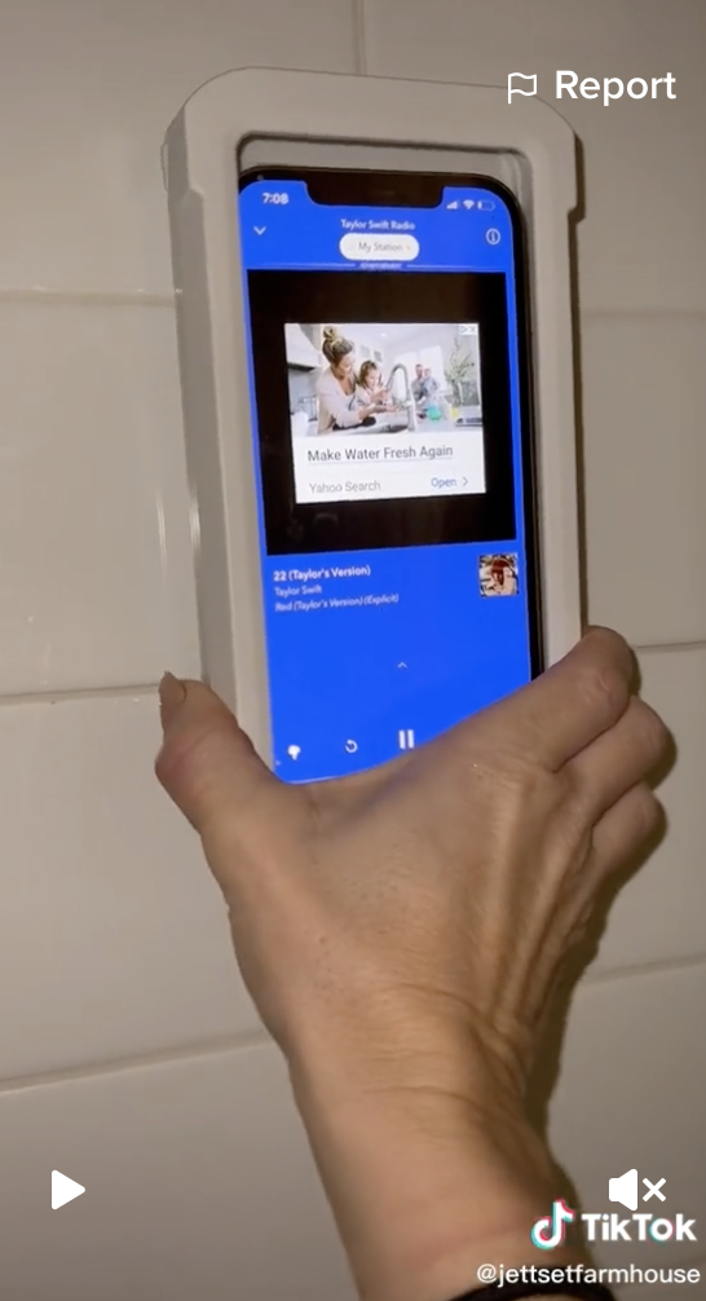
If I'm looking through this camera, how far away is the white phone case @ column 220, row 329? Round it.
0.35 meters
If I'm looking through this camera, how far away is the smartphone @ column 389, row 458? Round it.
0.37 meters
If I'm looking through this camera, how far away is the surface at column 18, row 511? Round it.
0.38 meters
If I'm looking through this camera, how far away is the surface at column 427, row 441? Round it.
0.37 meters
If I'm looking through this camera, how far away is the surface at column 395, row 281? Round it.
0.37 meters
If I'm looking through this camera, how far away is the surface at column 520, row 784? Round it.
0.35 meters
